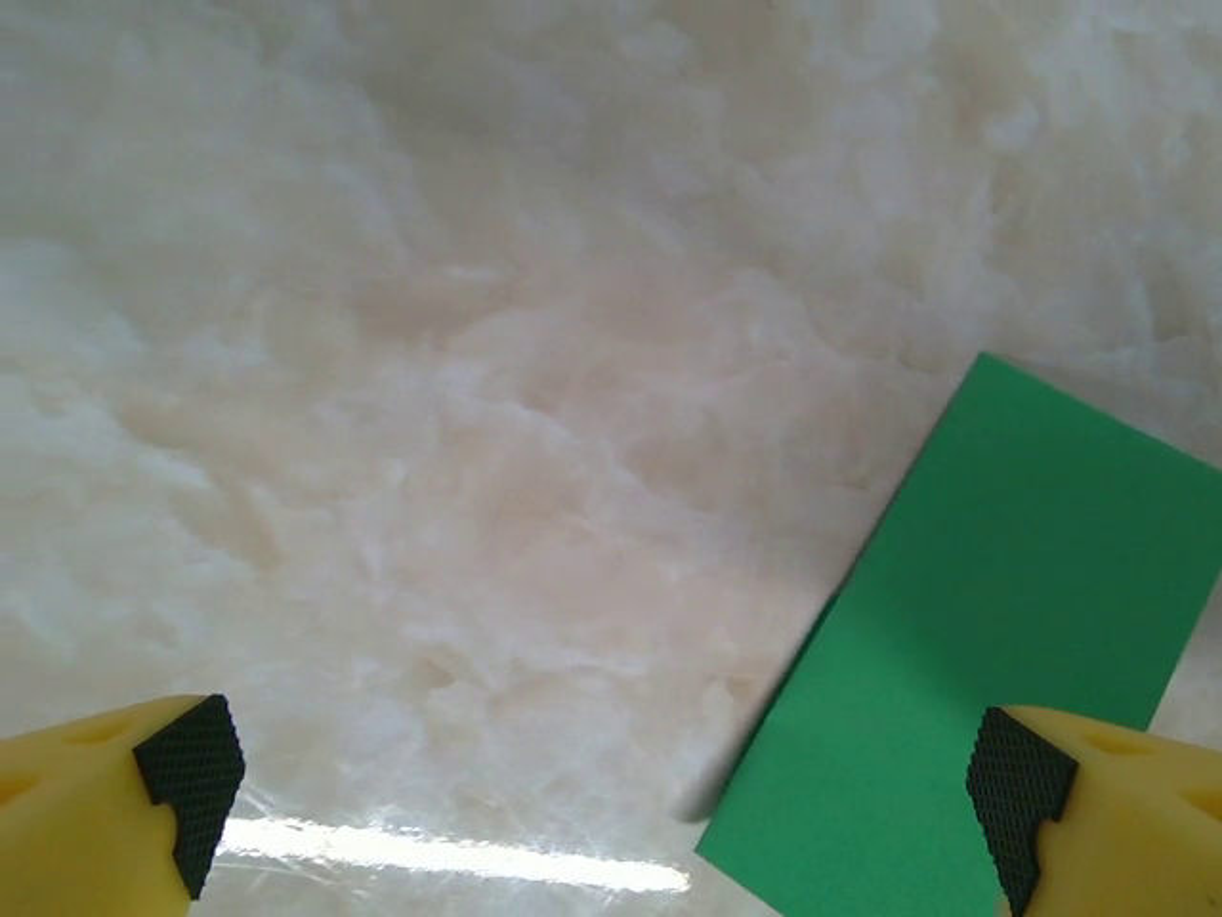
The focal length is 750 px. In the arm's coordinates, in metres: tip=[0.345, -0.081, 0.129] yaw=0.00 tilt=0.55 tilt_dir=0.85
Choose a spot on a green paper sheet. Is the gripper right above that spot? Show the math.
Green paper sheet: pixel (1037, 564)
Going straight down, the gripper lands at: (441, 572)
Offset right in the picture: about 0.189 m
Offset up in the picture: about -0.006 m
Picture right, in the arm's axes = (cos(yaw), sin(yaw)) = (cos(0.00), sin(0.00)) = (1.000, 0.000)
Picture up, in the arm's axes = (-sin(yaw), cos(yaw)) = (0.000, 1.000)
Move = offset right * picture right + offset up * picture up = 0.189 * (1.000, 0.000) + (-0.006) * (0.000, 1.000) = (0.189, -0.006) m
Goal = tip + move = (0.345, -0.081) + (0.189, -0.006) = (0.534, -0.087) m
Distance to move = sqrt(0.189^2 + (-0.006)^2) = 0.189 m
Lined up (within 0.02 m)? 0.189 >= 0.02, so no
